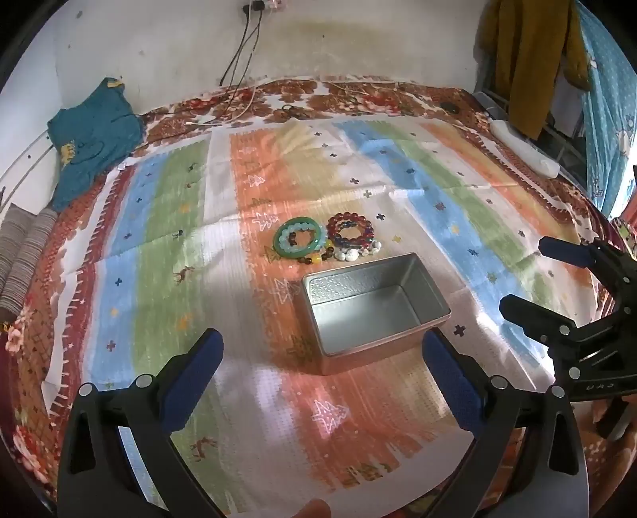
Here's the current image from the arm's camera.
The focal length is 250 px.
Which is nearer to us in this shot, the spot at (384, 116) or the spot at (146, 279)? the spot at (146, 279)
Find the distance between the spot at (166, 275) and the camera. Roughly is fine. approx. 0.31 meters
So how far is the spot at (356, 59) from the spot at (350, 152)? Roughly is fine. approx. 0.69 meters
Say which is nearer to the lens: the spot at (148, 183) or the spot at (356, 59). the spot at (148, 183)
